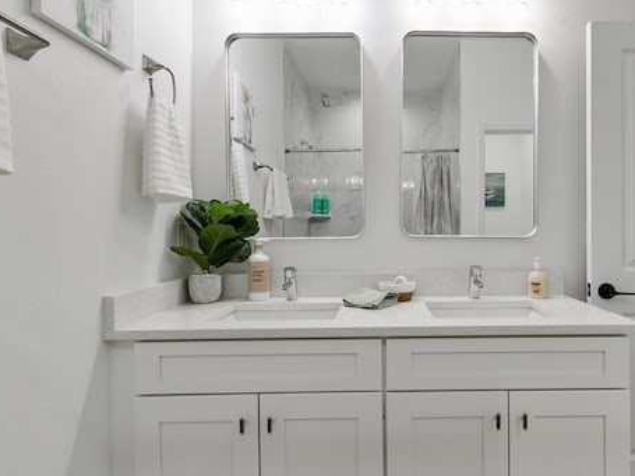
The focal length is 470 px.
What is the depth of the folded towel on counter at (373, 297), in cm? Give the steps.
Edges: (343, 297), (397, 301)
True size ≈ 20.0 cm
Size in pixels = √((397 − 343)² + (301 − 297)²) = 54 px
Distance from the camera = focal length × true size ÷ size in pixels = 470 × 20.0 ÷ 54 = 174.1 cm
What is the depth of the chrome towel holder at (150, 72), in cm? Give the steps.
Edges: (143, 54), (175, 104)
True size ≈ 19.6 cm
Size in pixels = √((175 − 143)² + (104 − 54)²) = 59 px
Distance from the camera = focal length × true size ÷ size in pixels = 470 × 19.6 ÷ 59 = 156.1 cm
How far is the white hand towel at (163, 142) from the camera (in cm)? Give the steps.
Edges: (161, 98), (161, 202)
True size ≈ 32.9 cm
Size in pixels = 202 − 98 = 104 px
Distance from the camera = focal length × true size ÷ size in pixels = 470 × 32.9 ÷ 104 = 148.7 cm
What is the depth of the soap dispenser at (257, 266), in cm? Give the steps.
Edges: (259, 238), (259, 301)
True size ≈ 24.2 cm
Size in pixels = 301 − 238 = 63 px
Distance from the camera = focal length × true size ÷ size in pixels = 470 × 24.2 ÷ 63 = 180.5 cm
